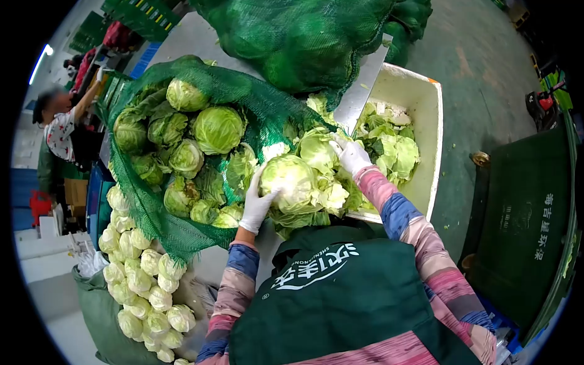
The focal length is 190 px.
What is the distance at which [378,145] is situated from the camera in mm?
703

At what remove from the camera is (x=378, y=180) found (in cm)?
38.2

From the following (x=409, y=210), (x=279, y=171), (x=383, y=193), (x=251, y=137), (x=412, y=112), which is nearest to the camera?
(x=409, y=210)

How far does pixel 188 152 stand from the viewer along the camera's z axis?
535 mm

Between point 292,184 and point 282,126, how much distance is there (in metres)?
0.23

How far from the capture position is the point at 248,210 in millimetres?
433

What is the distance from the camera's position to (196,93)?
1.394 ft

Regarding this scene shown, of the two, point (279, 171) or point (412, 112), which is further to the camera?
point (412, 112)

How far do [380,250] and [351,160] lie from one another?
0.824 ft

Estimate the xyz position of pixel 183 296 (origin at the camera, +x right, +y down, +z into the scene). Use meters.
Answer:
(-0.496, 0.506, 0.643)

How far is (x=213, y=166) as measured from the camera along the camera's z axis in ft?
2.10

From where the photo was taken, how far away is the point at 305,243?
437 mm

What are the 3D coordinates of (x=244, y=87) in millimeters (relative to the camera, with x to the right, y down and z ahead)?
(-125, -246, 441)

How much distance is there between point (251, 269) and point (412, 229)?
345mm

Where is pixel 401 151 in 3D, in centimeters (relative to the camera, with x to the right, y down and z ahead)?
(46.2, -13.5, 71.2)

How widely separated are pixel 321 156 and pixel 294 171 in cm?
12.6

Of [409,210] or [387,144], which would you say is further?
[387,144]

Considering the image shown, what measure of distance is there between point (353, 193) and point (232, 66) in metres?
0.71

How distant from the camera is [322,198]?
0.53m

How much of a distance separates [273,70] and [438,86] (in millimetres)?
716

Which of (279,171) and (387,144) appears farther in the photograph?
(387,144)

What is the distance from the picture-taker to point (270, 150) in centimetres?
58.6

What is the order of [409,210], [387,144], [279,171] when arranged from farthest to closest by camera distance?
1. [387,144]
2. [279,171]
3. [409,210]
